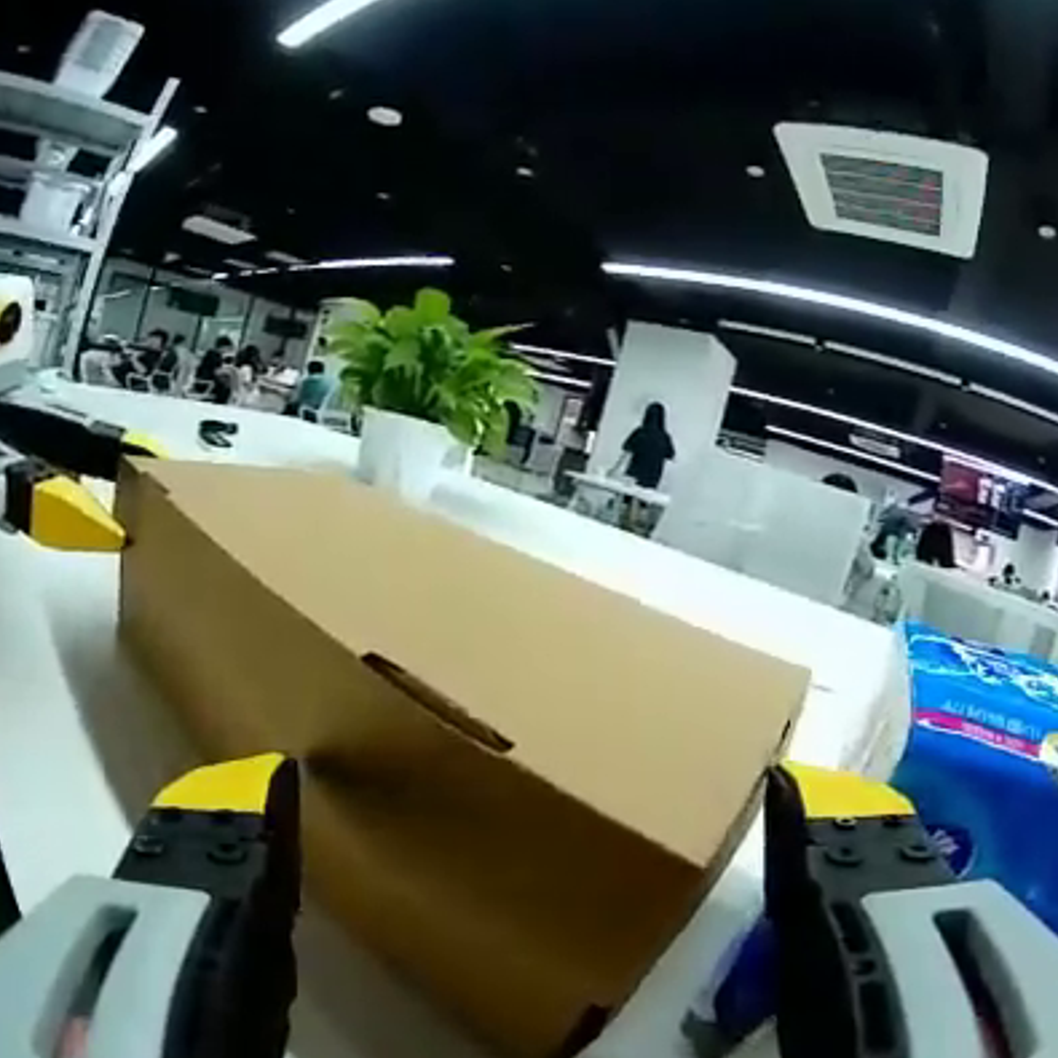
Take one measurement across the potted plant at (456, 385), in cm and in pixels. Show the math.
True span ≈ 27.1 cm
Opposite edges: (364, 408), (525, 369)
Span in pixels = sqrt((525 - 364)^2 + (408 - 369)^2) = 166 px
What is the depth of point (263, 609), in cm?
13.6
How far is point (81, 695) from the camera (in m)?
0.181
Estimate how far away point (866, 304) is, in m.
3.213
